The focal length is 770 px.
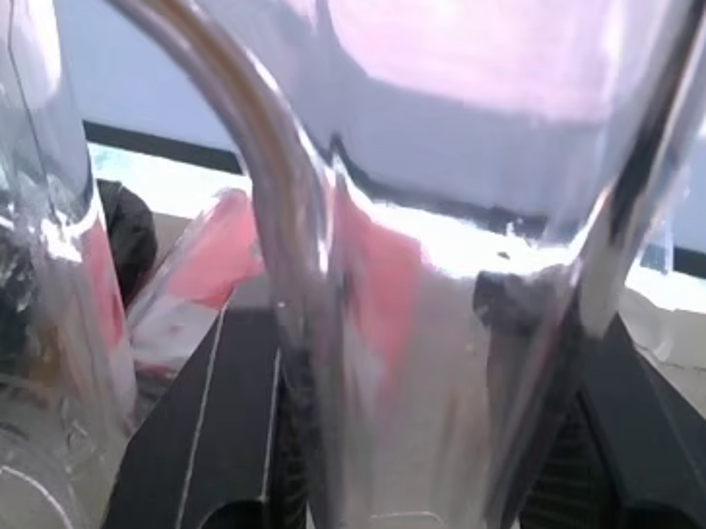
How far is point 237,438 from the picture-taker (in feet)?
0.21

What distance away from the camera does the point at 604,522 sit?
64 millimetres

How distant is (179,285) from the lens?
0.45 metres

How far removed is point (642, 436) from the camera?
0.07m

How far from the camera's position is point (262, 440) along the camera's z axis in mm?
64

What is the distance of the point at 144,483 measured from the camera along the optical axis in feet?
0.20

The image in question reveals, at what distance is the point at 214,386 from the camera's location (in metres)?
0.07
